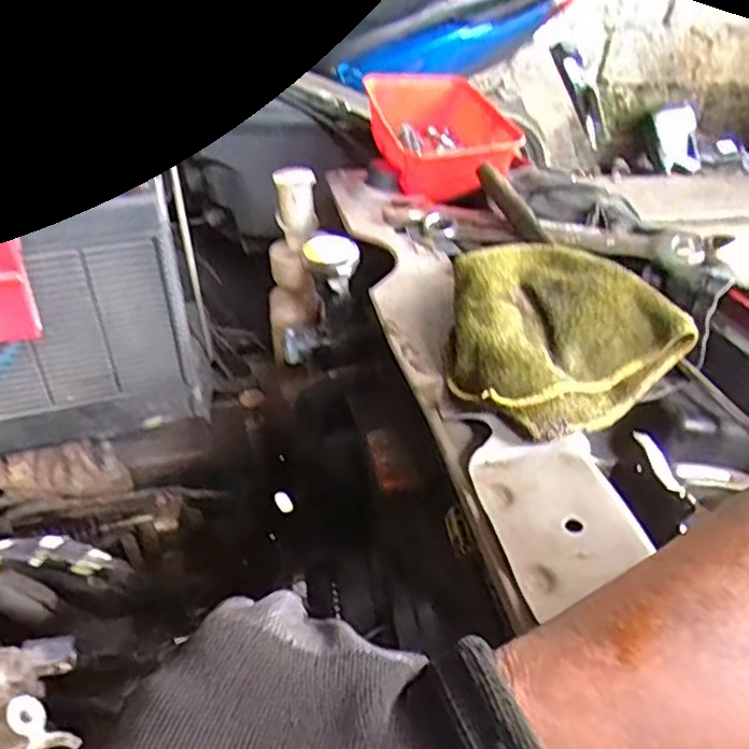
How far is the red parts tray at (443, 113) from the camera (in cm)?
66.2
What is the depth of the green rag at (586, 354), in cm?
39.7
